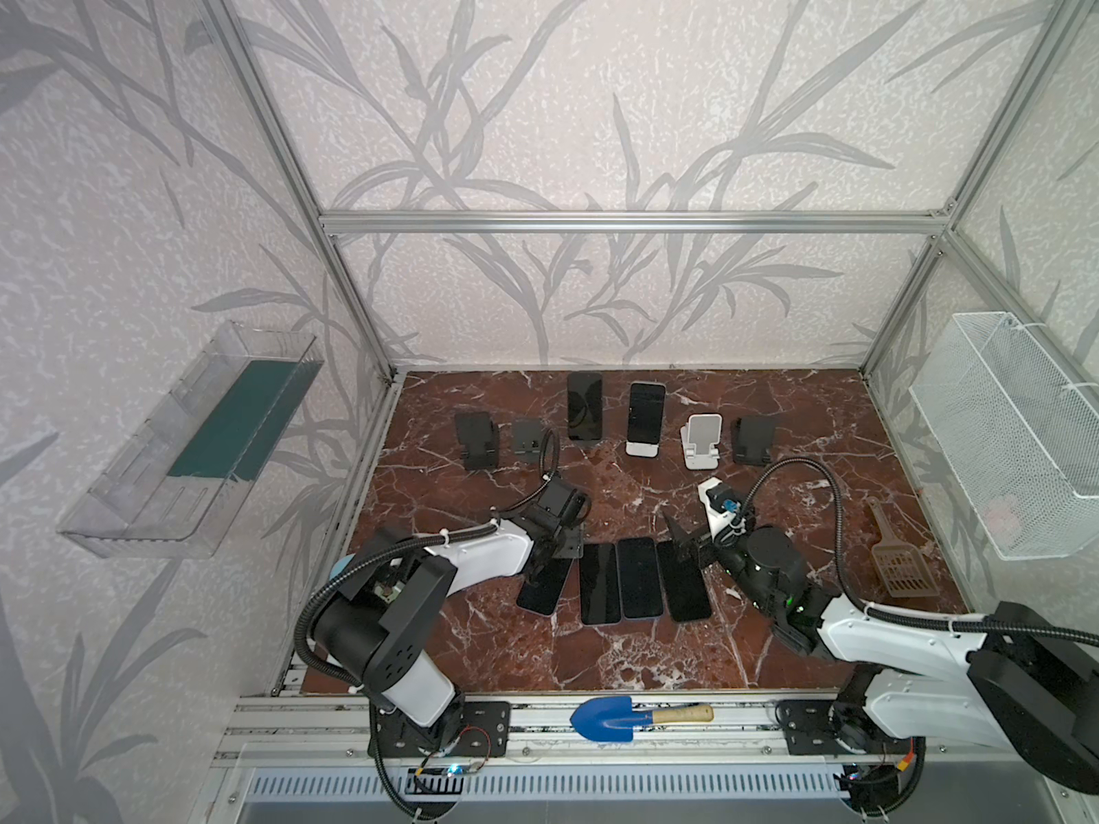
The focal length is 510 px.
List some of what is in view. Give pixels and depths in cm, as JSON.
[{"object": "black folding stand", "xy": [753, 435], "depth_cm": 103.7}, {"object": "blue-edged phone", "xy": [638, 555], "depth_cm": 92.6}, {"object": "white stand", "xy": [702, 437], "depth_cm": 103.7}, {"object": "brown slotted tray", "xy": [904, 570], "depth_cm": 92.0}, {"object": "aluminium front rail", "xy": [744, 729], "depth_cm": 77.1}, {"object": "blue trowel wooden handle", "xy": [611, 719], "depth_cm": 77.0}]
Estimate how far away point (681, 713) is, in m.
0.750
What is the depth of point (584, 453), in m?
1.091
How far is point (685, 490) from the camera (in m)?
1.034
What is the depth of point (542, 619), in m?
0.865
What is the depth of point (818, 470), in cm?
66.1
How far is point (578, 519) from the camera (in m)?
0.790
